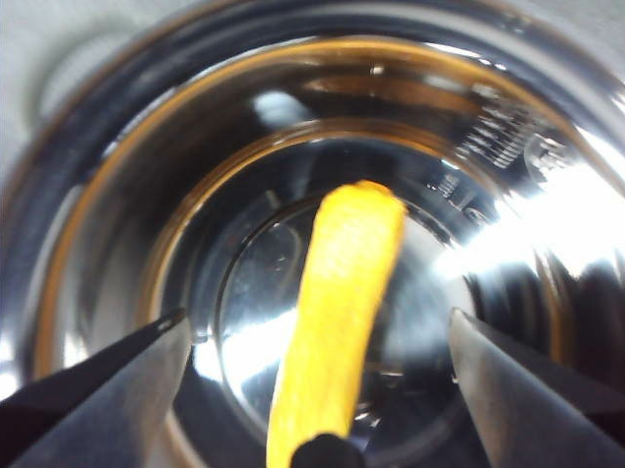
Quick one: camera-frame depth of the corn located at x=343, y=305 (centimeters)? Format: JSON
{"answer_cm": 18.6}
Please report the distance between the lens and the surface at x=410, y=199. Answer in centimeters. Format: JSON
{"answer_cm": 23.2}
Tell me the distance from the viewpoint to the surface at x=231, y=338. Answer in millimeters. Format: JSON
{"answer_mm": 232}
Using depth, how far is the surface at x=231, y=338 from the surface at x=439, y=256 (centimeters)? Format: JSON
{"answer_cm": 11.7}
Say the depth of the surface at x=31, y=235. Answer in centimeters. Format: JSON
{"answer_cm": 15.8}
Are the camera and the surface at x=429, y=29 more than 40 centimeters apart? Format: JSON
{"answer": false}
